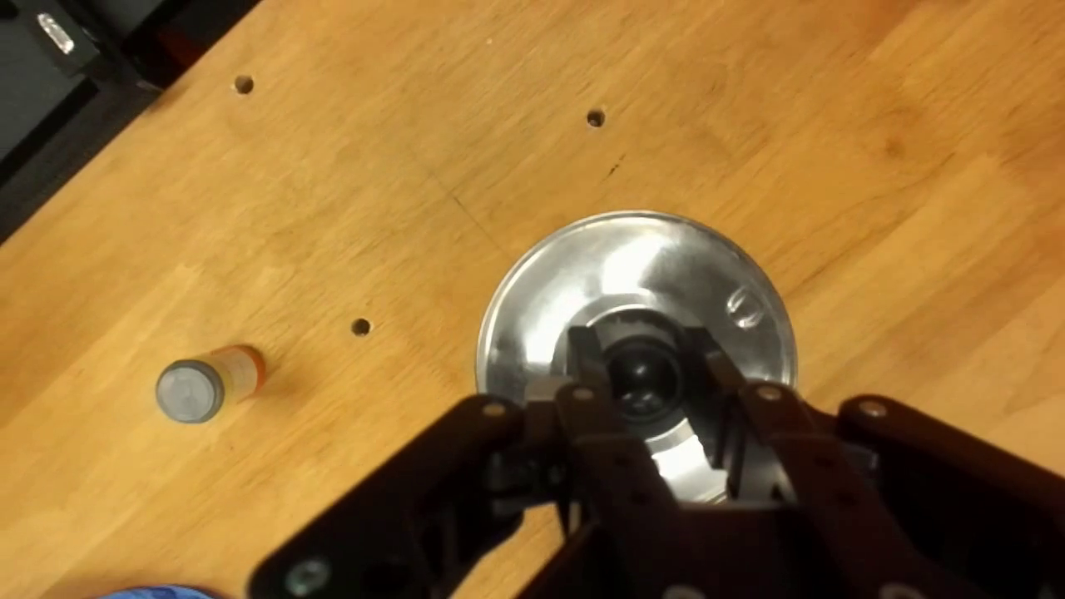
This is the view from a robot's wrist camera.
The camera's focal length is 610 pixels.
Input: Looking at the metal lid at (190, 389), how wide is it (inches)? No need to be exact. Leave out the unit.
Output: 1
